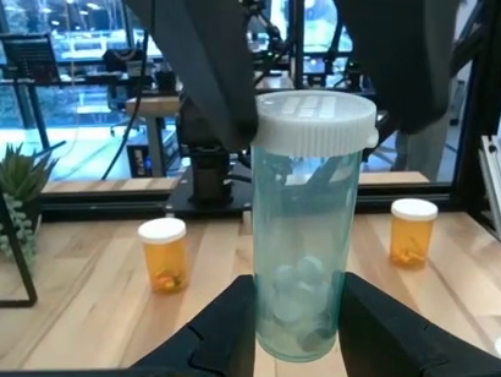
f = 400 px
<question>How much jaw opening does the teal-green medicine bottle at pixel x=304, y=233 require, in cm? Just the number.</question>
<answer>2.2</answer>
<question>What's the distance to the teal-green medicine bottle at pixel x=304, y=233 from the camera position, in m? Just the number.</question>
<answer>0.084</answer>
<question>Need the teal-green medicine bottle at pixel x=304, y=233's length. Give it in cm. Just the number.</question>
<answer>6.5</answer>
